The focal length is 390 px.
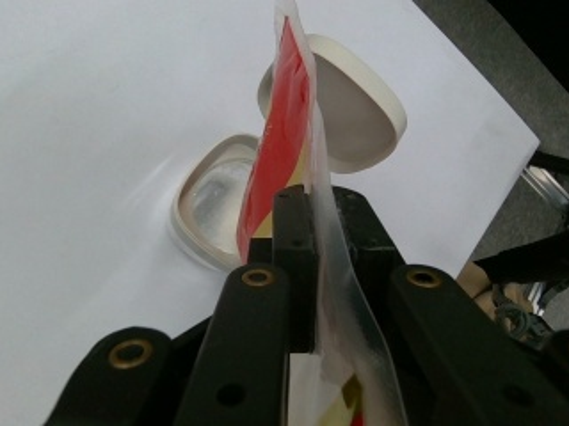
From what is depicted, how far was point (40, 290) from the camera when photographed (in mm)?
271

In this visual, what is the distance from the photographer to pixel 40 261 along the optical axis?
0.273 m

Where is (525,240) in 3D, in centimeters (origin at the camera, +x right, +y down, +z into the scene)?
(80.2, 9.2, 129.2)

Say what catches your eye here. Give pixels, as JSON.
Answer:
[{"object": "small white container", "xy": [207, 201]}]

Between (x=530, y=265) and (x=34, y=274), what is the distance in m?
0.547

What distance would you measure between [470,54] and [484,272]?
3.214 feet

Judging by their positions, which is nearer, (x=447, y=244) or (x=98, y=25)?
(x=98, y=25)

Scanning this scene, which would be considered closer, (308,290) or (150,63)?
(308,290)

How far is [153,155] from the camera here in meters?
0.308

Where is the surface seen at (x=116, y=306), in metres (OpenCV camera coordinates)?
(-0.126, 0.070, 0.286)

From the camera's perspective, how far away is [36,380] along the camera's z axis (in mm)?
264

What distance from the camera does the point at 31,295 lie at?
269 millimetres

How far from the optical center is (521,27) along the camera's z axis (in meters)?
1.157

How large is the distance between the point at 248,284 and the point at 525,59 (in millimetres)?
1545

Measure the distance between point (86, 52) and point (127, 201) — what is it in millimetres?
124

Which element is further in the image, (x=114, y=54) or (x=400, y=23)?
(x=400, y=23)

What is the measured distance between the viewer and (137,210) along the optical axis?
0.982 ft

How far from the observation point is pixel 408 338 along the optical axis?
0.217ft
